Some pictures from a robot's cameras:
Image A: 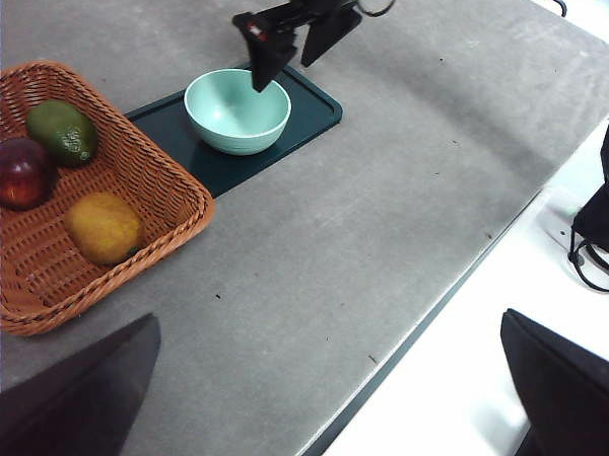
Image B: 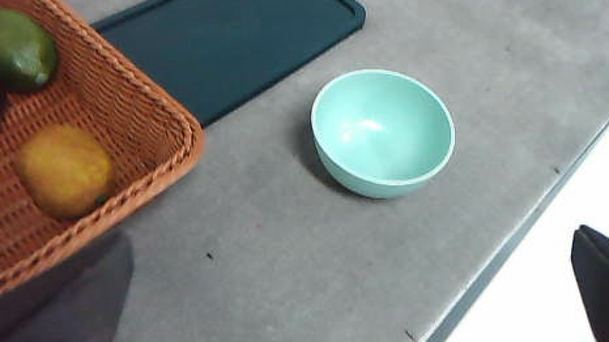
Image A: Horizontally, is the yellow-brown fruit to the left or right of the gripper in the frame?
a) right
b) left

b

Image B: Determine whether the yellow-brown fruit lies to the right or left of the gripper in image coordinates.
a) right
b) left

b

